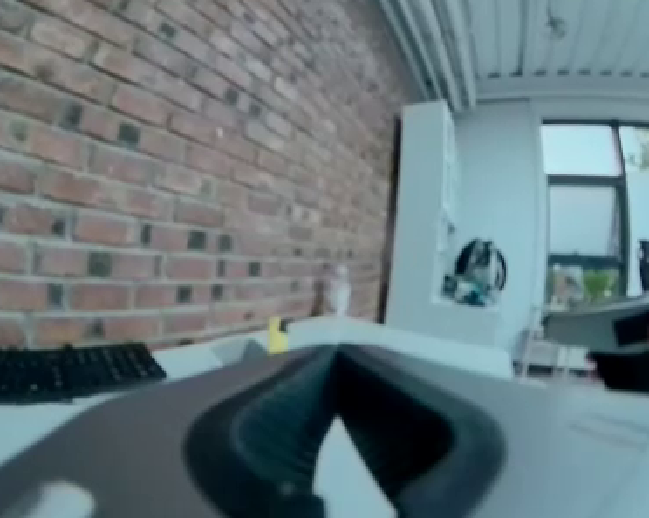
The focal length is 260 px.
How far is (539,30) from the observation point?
123.6cm

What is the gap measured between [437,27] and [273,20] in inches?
53.04

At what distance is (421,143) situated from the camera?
1324 millimetres

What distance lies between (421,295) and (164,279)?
1.187 m

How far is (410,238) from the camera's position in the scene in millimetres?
1361

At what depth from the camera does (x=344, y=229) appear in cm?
105.6

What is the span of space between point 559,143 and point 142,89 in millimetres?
3209

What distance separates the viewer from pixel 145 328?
459 mm

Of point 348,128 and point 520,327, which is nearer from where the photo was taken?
point 348,128

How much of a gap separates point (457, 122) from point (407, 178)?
1562mm

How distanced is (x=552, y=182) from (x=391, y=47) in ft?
6.663

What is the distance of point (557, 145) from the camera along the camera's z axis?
6.333 feet

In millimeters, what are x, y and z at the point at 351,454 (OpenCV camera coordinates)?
(32, 245, 297)

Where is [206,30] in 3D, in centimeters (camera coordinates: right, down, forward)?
(-27.0, -49.6, 42.3)

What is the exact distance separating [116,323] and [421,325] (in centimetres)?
128.6

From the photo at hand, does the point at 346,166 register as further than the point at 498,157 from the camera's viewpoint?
No

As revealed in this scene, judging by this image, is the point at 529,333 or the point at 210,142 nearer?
the point at 210,142

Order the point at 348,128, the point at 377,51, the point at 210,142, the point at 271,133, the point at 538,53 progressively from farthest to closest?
1. the point at 538,53
2. the point at 377,51
3. the point at 348,128
4. the point at 271,133
5. the point at 210,142

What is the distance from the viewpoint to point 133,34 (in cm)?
31.1

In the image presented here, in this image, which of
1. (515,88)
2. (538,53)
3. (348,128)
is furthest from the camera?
(515,88)

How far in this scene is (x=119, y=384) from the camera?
0.304m

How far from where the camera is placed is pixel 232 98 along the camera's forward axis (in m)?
0.531

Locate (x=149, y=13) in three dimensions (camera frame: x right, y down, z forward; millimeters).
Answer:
(-346, -454, 315)
